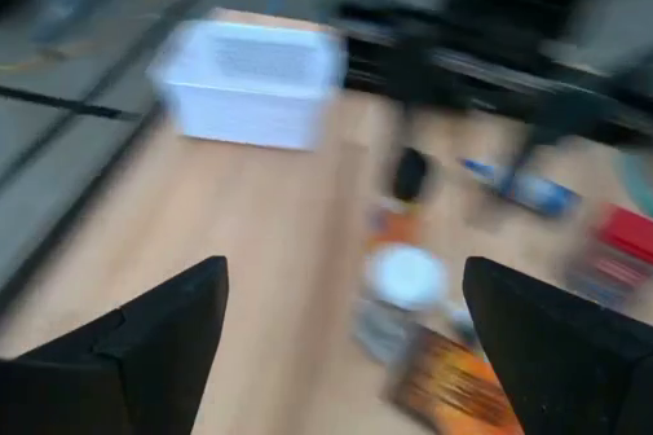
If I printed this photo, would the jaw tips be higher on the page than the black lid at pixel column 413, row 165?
No.
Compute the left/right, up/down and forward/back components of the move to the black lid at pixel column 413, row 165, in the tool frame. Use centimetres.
You'd move 7.4 cm to the right, 3.2 cm down and 24.3 cm forward.
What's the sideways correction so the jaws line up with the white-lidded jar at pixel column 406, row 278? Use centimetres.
Approximately 5.4 cm to the right.
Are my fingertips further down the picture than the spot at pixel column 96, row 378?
No.
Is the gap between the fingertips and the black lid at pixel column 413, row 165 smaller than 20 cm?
no
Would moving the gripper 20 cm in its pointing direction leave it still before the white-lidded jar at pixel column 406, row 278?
no
